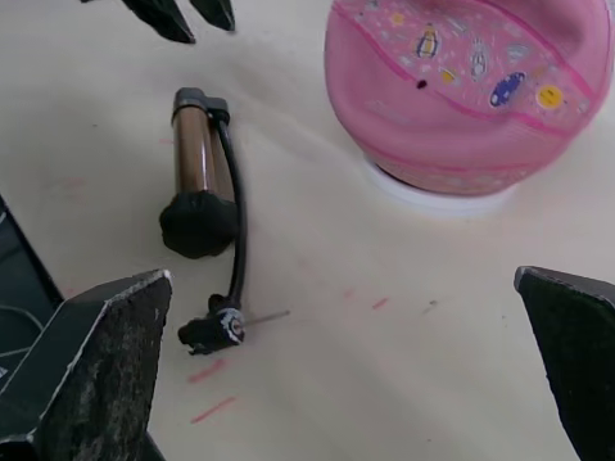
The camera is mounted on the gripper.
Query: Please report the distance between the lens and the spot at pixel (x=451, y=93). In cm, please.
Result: About 31.7 cm.
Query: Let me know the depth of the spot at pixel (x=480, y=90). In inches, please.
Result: About 12.1 in.
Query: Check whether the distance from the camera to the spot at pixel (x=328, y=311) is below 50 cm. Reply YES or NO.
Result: YES.
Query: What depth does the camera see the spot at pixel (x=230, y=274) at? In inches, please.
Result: About 11.9 in.
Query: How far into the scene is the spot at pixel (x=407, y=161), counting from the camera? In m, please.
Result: About 0.312 m.
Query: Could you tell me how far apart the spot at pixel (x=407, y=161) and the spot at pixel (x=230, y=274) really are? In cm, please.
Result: About 12.8 cm.
